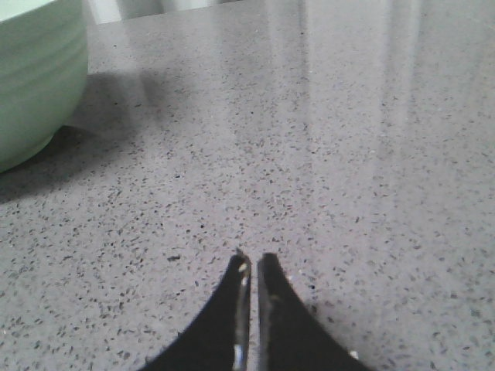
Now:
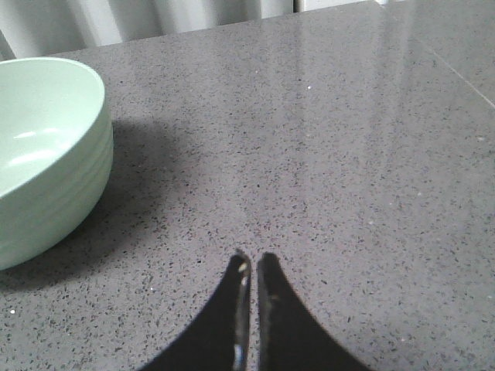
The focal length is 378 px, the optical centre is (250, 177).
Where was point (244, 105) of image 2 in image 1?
[241, 54]
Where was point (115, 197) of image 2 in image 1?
[91, 128]
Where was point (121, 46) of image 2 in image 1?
[120, 22]
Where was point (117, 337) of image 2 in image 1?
[69, 246]
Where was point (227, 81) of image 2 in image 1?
[224, 39]
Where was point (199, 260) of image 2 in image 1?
[178, 175]
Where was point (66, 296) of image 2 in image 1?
[17, 211]
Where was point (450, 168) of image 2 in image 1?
[474, 87]
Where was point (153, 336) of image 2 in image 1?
[113, 244]
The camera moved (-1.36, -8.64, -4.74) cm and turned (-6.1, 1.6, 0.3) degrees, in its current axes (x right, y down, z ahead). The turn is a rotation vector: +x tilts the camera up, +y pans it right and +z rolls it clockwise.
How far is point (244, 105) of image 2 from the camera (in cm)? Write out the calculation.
In image 1: (241, 54)
Lens distortion: small
With the camera's turn undone = (241, 54) rotated by (6.1, -1.6, -0.3) degrees = (229, 8)
Disparity in y = 8 − 105 = -97 px
Pixels from centre = 8 − 177 = -169 px
Depth = (focal length × move down − pixels from centre × move ahead) / disparity = (378 × (-8.64) − (-169) × (-4.74)) / (-97) = (-3265.92 − 801.06) / (-97) = -4066.98 / (-97) = 41.9 cm
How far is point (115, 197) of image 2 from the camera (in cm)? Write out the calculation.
In image 1: (91, 128)
Lens distortion: small
With the camera's turn undone = (91, 128) rotated by (6.1, -1.6, -0.3) degrees = (75, 86)
Disparity in y = 86 − 197 = -111 px
Pixels from centre = 86 − 177 = -91 px
Depth = (focal length × move down − pixels from centre × move ahead) / disparity = (378 × (-8.64) − (-91) × (-4.74)) / (-111) = (-3265.92 − 431.34) / (-111) = -3697.26 / (-111) = 33.3 cm
